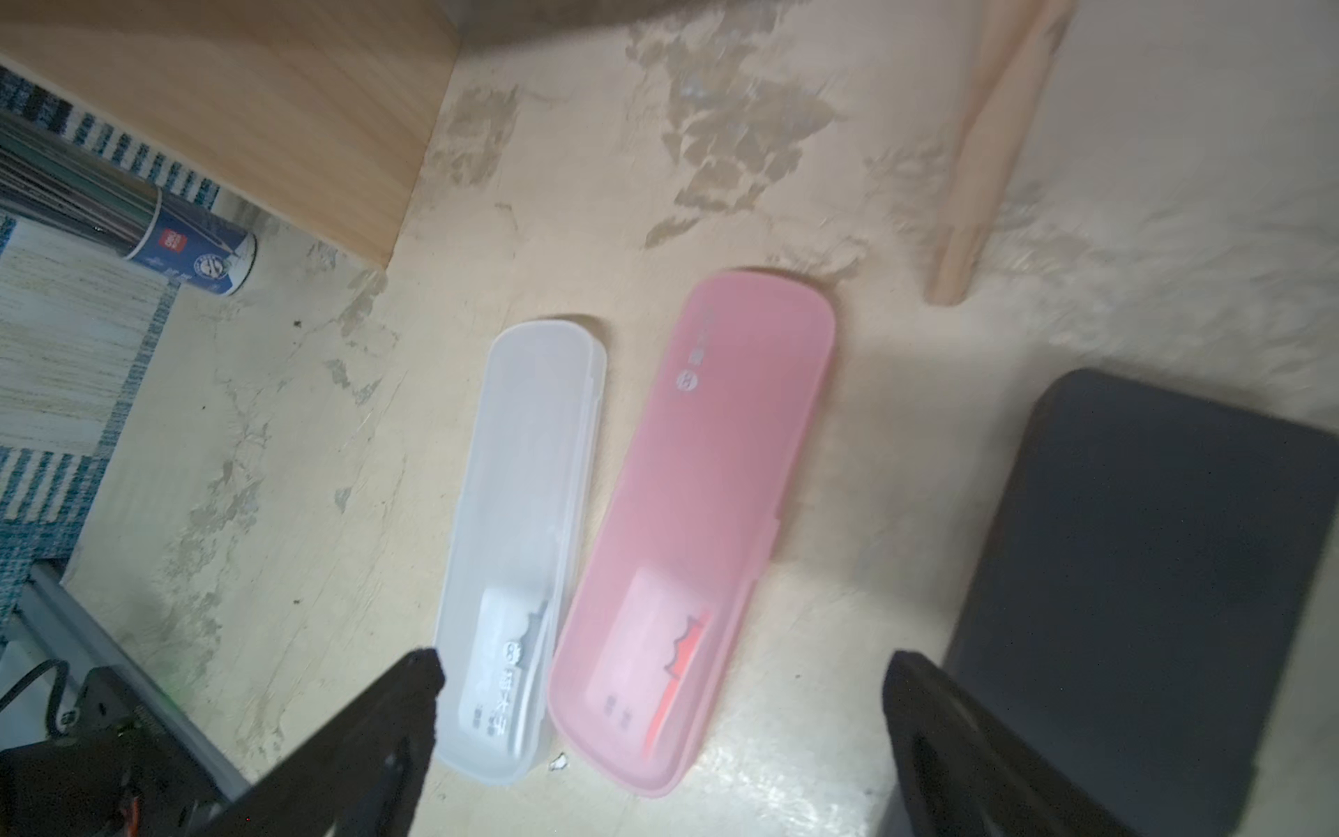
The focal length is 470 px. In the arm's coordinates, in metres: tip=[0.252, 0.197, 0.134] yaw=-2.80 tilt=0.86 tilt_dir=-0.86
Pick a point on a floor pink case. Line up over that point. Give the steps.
Floor pink case: pixel (710, 521)
Where the gripper would land: (773, 631)
Gap right in the image ≈ -0.026 m
Gap up in the image ≈ 0.044 m
Image right, in the arm's axes = (cos(yaw), sin(yaw)) = (cos(-2.80), sin(-2.80)) = (-0.942, -0.335)
Image up, in the arm's axes = (-sin(yaw), cos(yaw)) = (0.335, -0.942)
Move = gap right × image right + gap up × image up = -0.026 × (-0.942, -0.335) + 0.044 × (0.335, -0.942) = (0.039, -0.033) m
Goal = tip + move = (0.252, 0.197) + (0.039, -0.033) = (0.291, 0.164) m
Distance to move = √(0.039² + (-0.033)²) = 0.051 m
Already lined up (within 0.02 m)? 0.051 ≥ 0.02, so no
